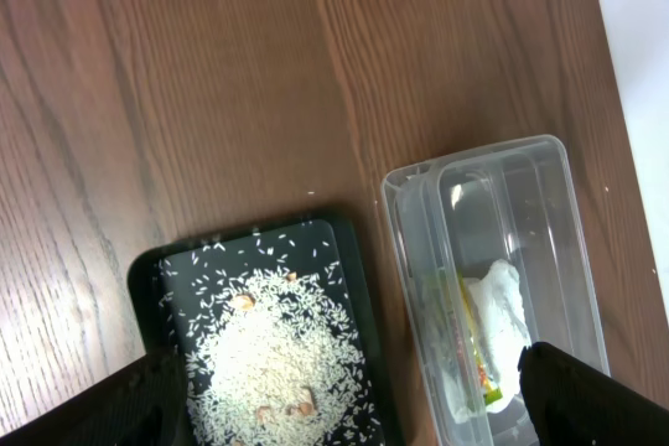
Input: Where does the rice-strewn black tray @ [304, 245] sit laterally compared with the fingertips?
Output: Should be 1.8 inches left.
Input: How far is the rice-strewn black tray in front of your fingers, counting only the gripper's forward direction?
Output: The rice-strewn black tray is 10.6 inches ahead.
